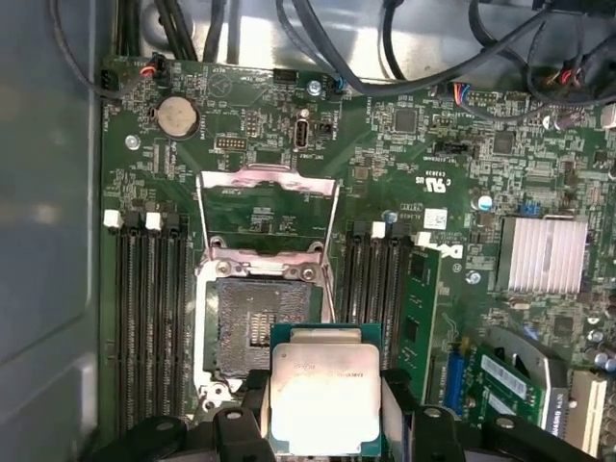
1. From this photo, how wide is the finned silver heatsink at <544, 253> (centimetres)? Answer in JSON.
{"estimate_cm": 4.7}
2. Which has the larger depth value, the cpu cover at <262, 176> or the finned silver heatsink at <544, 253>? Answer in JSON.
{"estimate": "finned silver heatsink"}
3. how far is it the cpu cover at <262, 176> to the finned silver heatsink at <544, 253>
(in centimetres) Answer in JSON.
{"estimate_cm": 16.4}
